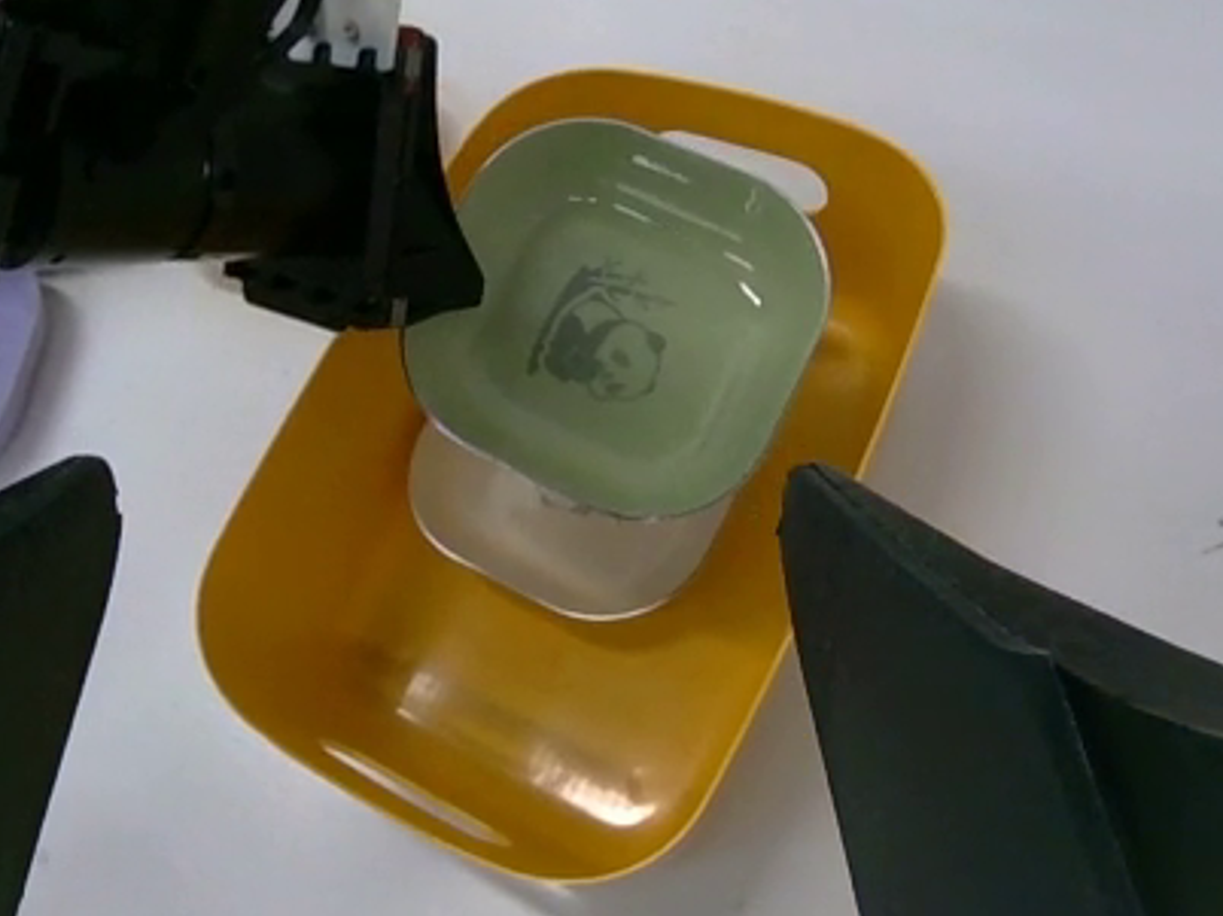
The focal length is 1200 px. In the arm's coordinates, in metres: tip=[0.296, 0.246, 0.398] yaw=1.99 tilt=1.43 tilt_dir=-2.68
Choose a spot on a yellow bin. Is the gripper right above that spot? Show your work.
Yellow bin: pixel (546, 741)
Going straight down, the gripper lands at: (730, 884)
Error right in the image ≈ -0.071 m
Error up in the image ≈ 0.057 m
Image right, in the arm's axes = (cos(yaw), sin(yaw)) = (cos(1.99), sin(1.99)) = (-0.407, 0.913)
Image up, in the arm's axes = (-sin(yaw), cos(yaw)) = (-0.913, -0.407)
Move = error right × image right + error up × image up = -0.071 × (-0.407, 0.913) + 0.057 × (-0.913, -0.407) = (-0.023, -0.088) m
Target = tip + move = (0.296, 0.246) + (-0.023, -0.088) = (0.273, 0.158) m
Length of the move = √((-0.023)² + (-0.088)²) = 0.091 m
Lined up (within 0.02 m)? 0.091 ≥ 0.02, so no
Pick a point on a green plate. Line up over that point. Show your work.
Green plate: pixel (634, 351)
Going straight down, the gripper lands at: (730, 884)
Error right in the image ≈ -0.011 m
Error up in the image ≈ 0.181 m
Image right, in the arm's axes = (cos(yaw), sin(yaw)) = (cos(1.99), sin(1.99)) = (-0.407, 0.913)
Image up, in the arm's axes = (-sin(yaw), cos(yaw)) = (-0.913, -0.407)
Move = error right × image right + error up × image up = -0.011 × (-0.407, 0.913) + 0.181 × (-0.913, -0.407) = (-0.161, -0.084) m
Target = tip + move = (0.296, 0.246) + (-0.161, -0.084) = (0.135, 0.162) m
Length of the move = √((-0.161)² + (-0.084)²) = 0.182 m
Lined up to begin with (within 0.02 m)? 0.182 ≥ 0.02, so no
